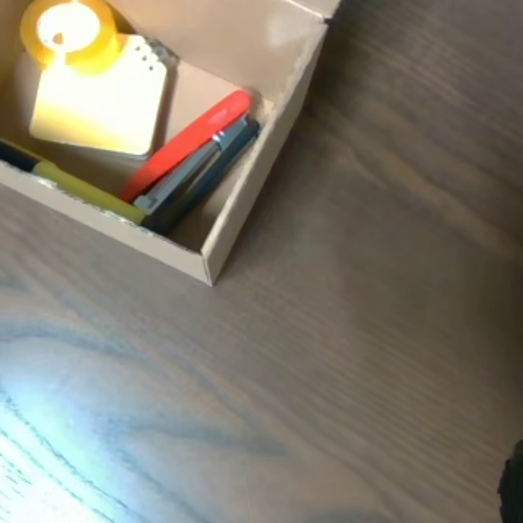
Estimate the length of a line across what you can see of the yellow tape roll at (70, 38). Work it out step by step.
True size ~ 6.0 cm
Edge pixels: (21, 37), (118, 37)
Apparent size = 118 - 21 = 97 px
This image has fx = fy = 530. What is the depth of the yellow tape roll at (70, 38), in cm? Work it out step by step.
Depth = focal length * true size / apparent size = 530 * 6.0 / 97 = 32.8 cm
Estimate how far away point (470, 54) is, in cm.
36.4
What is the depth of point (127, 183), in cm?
32.6
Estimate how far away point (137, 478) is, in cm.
32.4
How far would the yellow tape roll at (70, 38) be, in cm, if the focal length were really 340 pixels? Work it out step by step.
Depth = focal length * true size / apparent size = 340 * 6.0 / 97 = 21.0 cm
